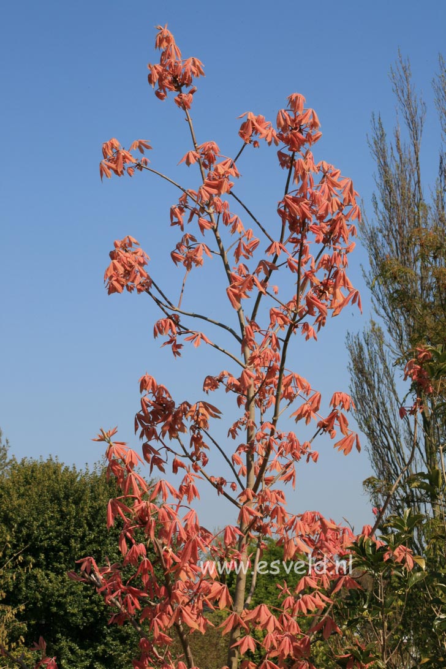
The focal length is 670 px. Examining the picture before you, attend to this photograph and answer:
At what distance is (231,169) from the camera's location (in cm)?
354

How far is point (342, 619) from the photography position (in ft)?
13.5

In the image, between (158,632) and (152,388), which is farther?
(152,388)

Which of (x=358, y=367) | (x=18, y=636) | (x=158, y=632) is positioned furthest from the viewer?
(x=358, y=367)

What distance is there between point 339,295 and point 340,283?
57 millimetres

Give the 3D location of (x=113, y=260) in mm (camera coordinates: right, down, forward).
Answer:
(-569, -387, 3486)

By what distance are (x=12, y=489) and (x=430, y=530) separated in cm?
686

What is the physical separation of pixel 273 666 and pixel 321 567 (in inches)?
22.3

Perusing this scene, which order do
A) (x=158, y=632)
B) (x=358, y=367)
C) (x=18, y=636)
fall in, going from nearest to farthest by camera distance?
(x=158, y=632) < (x=18, y=636) < (x=358, y=367)

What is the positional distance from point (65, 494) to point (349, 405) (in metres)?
7.28

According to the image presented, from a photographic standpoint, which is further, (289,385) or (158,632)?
(289,385)

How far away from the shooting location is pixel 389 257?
1281cm

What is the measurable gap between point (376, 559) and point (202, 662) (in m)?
6.74

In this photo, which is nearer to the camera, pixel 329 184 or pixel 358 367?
pixel 329 184

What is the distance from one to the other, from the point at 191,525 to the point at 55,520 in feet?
23.2

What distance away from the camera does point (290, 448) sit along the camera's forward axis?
3660 mm

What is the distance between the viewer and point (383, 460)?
12359mm

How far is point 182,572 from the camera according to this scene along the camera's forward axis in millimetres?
2822

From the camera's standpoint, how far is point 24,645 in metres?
9.04

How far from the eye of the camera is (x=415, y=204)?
13.2m

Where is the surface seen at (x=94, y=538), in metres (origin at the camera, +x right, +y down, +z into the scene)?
(-1.77, 2.81, 9.23)

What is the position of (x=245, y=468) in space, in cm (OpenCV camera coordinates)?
(13, 77, 383)

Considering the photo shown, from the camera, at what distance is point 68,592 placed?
8.87m
